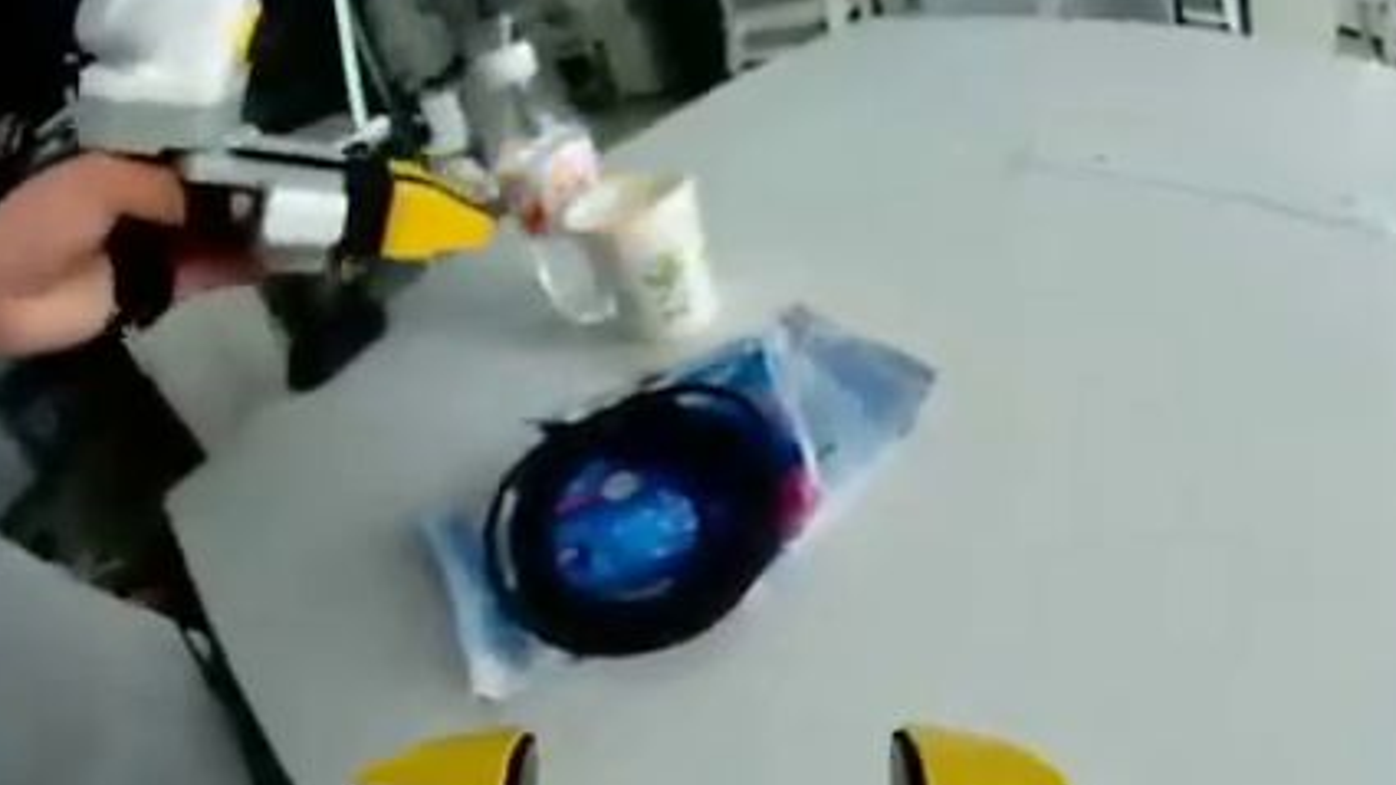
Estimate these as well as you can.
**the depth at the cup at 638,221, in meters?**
0.336 meters

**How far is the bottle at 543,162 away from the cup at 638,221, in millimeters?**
77 millimeters

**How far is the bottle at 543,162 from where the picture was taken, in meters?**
0.364 meters

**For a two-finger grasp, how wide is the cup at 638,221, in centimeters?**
5.9 centimeters

